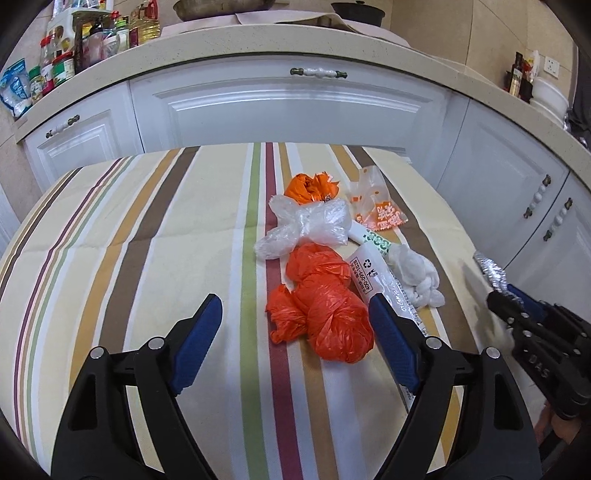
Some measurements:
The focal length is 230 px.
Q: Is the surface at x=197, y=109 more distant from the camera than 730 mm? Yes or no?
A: no
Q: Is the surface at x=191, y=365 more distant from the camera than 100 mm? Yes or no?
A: no
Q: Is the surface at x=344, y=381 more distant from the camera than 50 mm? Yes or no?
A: yes
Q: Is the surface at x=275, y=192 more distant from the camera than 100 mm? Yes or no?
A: yes
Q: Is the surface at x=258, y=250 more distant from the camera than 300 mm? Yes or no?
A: no
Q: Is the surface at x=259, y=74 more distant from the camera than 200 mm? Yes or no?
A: yes
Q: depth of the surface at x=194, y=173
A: 289 mm
